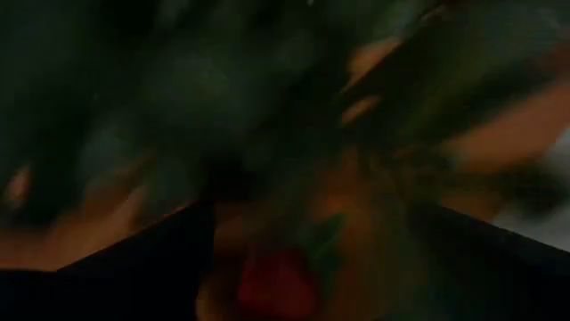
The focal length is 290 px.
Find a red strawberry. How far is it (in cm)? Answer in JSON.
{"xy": [278, 286], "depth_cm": 11.3}
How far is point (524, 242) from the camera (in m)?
0.07
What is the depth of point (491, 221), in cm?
13.6
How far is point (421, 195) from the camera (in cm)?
14.2
